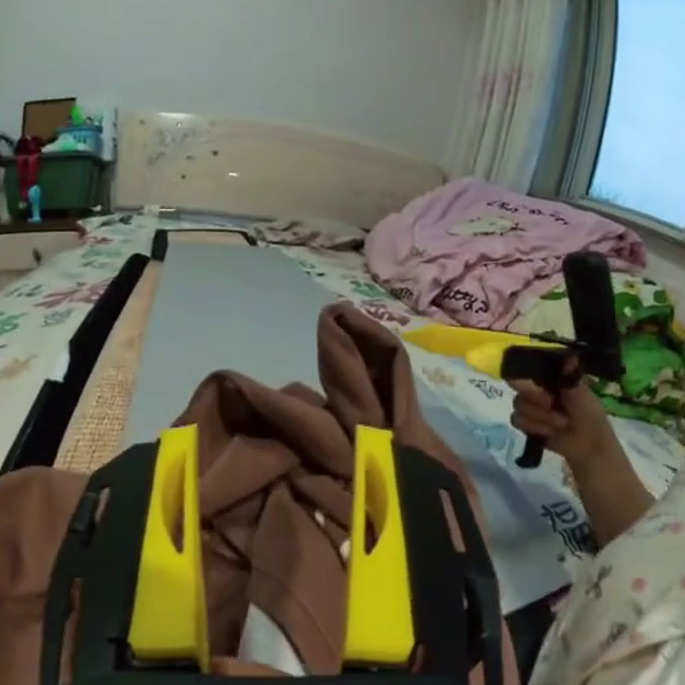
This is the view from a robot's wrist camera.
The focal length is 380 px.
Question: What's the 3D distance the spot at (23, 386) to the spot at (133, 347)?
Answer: Around 0.18 metres.

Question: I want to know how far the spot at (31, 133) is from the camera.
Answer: 1.53 metres from the camera.

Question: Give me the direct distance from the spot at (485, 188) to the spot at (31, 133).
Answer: roughly 2.37 metres

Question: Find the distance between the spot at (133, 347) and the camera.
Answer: 0.51 metres.

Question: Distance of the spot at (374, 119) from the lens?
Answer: Roughly 2.21 metres.

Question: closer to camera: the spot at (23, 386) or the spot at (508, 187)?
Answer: The spot at (23, 386) is in front.

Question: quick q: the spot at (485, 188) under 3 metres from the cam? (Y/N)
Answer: Y

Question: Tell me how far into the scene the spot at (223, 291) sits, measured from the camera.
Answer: Looks like 0.84 metres.

